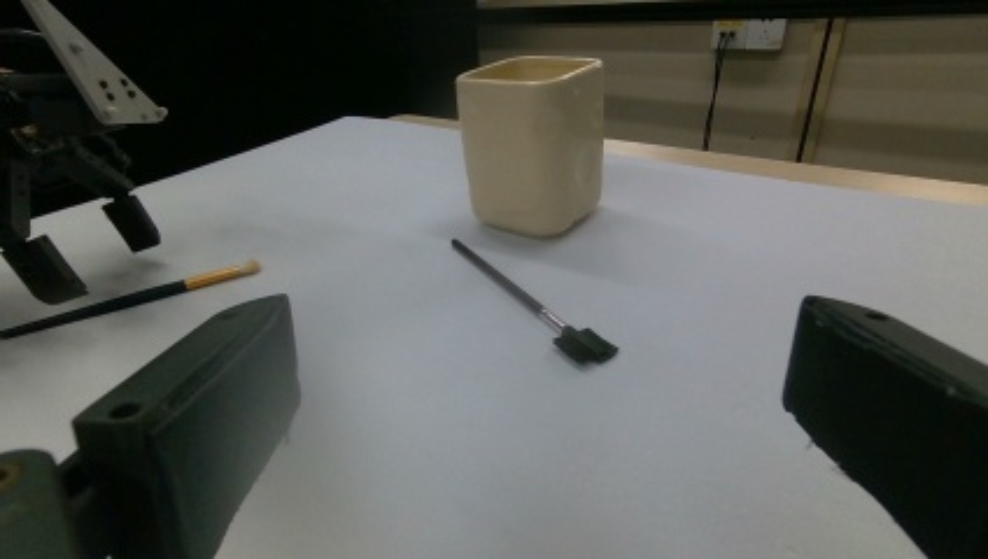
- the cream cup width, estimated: 10 cm
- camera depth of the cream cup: 32 cm
